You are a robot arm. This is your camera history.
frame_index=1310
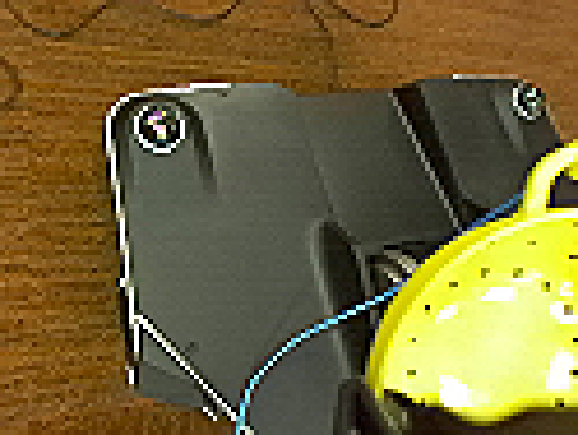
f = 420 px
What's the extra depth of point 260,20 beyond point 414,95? 144 millimetres
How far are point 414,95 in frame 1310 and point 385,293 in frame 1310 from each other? 333 millimetres
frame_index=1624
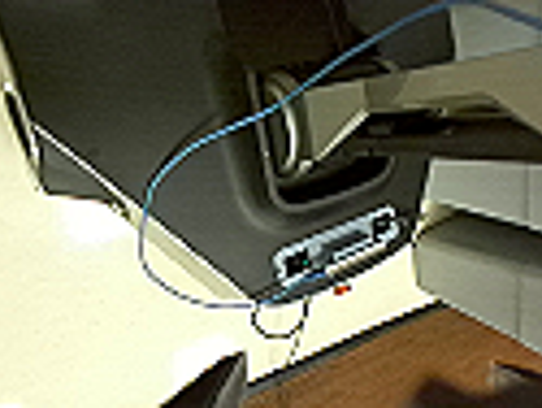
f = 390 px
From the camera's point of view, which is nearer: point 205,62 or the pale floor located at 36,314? point 205,62
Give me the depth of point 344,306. 1047 millimetres
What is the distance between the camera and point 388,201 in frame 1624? 602 millimetres
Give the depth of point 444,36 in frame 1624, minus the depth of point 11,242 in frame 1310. 97 millimetres
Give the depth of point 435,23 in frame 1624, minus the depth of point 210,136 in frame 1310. 158 millimetres
